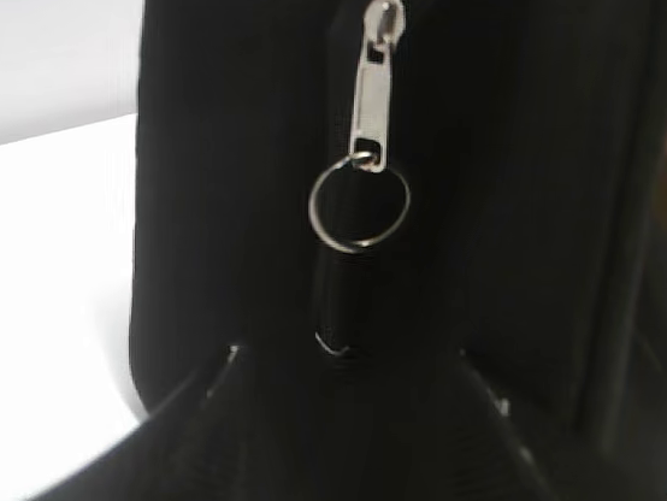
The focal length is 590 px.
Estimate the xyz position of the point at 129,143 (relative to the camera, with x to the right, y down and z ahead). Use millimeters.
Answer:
(-123, -64, 357)

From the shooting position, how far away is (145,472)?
7.5cm

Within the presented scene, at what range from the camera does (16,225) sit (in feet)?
0.92

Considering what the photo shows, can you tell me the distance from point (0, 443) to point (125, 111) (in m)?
0.28

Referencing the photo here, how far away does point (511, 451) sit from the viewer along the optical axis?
0.08m

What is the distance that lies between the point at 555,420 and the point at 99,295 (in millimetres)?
196

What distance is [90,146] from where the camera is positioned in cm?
35.1

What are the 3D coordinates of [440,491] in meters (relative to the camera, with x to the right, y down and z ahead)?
(0.021, 0.047, 0.117)

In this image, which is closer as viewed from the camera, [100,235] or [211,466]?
[211,466]

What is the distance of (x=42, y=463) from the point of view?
182mm

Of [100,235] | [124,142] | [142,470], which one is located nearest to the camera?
[142,470]

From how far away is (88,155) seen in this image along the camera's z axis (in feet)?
1.12

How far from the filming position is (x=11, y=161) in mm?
329

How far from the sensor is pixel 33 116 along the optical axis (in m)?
0.38

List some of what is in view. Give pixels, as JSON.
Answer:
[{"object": "zipper", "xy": [377, 81]}, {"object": "bag", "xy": [515, 201]}, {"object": "thin metal ring", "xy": [359, 205]}]

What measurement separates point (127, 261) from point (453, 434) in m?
0.20

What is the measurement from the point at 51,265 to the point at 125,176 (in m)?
0.08

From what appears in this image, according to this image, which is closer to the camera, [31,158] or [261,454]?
[261,454]
